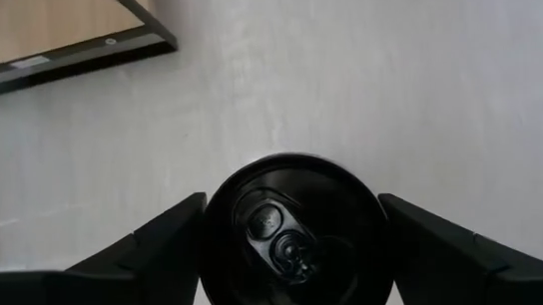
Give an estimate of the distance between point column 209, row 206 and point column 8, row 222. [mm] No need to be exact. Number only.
277

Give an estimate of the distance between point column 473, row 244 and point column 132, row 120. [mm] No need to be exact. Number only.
256

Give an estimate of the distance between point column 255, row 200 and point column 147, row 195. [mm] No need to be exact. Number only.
189

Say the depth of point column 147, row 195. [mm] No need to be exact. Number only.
257

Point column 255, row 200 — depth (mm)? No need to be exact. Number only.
96

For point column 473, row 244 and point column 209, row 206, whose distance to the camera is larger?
point column 209, row 206

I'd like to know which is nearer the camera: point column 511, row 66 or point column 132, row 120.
point column 511, row 66

